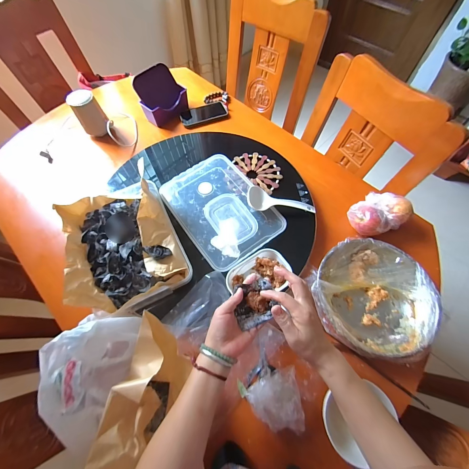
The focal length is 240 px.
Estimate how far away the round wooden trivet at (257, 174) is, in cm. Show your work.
Opposite edges: (243, 153), (278, 187)
Physical span parallel to the image plane ≈ 15.2 cm
Apparent span = √((278 - 243)² + (187 - 153)²) = 49 px
Distance = focal length · physical span / apparent span = 240 · 15.2 / 49 = 74.4 cm
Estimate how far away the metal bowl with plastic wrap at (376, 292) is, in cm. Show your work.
Opposite edges: (313, 299), (440, 299)
Physical span parallel to the image plane ≈ 30.7 cm
Apparent span = 440 - 313 = 127 px
Distance = focal length · physical span / apparent span = 240 · 30.7 / 127 = 58.0 cm
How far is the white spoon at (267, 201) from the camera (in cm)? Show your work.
Opposite edges: (248, 189), (315, 213)
Physical span parallel to the image plane ≈ 19.7 cm
Apparent span = √((315 - 248)² + (213 - 189)²) = 71 px
Distance = focal length · physical span / apparent span = 240 · 19.7 / 71 = 66.6 cm
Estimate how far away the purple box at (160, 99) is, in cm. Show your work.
Opposite edges: (147, 68), (176, 119)
Physical span parallel to the image plane ≈ 21.6 cm
Apparent span = √((176 - 147)² + (119 - 68)²) = 59 px
Distance = focal length · physical span / apparent span = 240 · 21.6 / 59 = 87.9 cm
